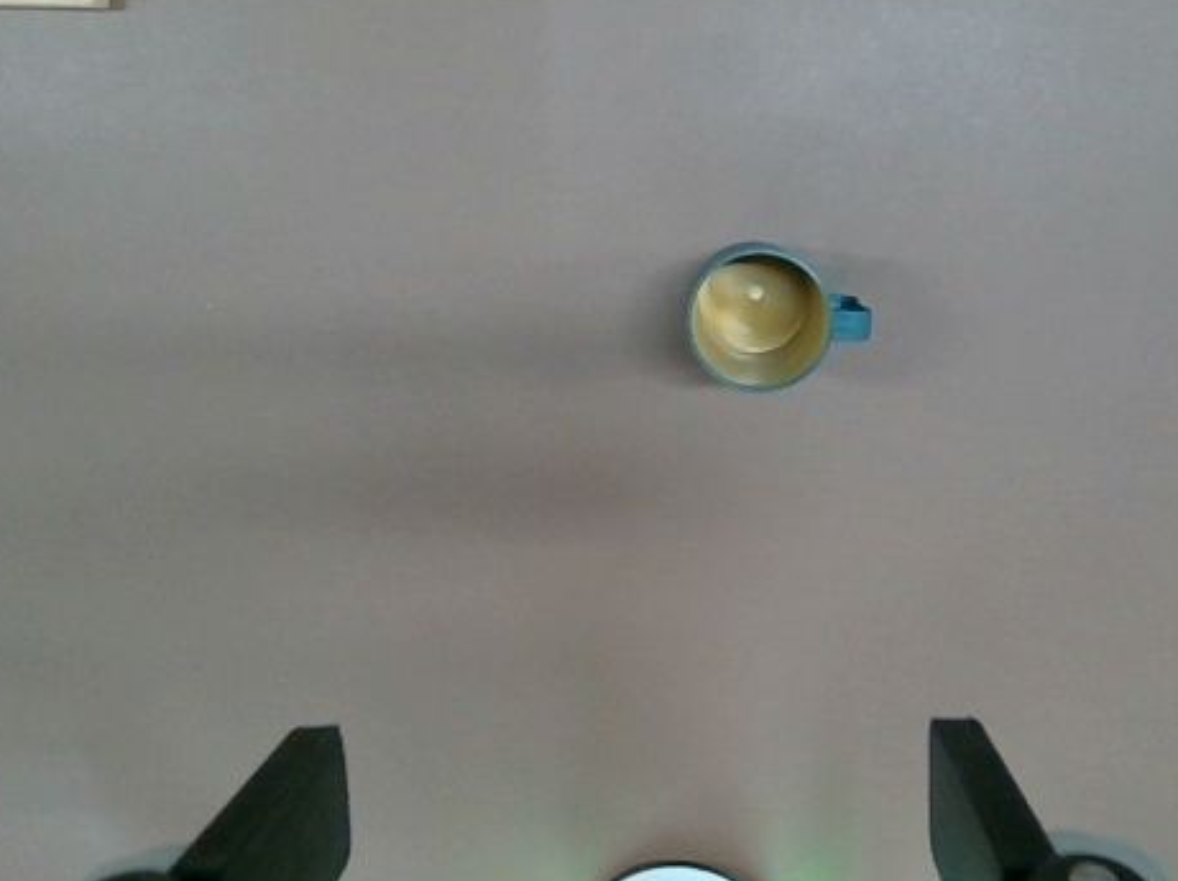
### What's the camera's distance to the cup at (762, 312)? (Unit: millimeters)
That's 643 mm.

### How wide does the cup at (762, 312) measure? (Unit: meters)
It measures about 0.097 m.

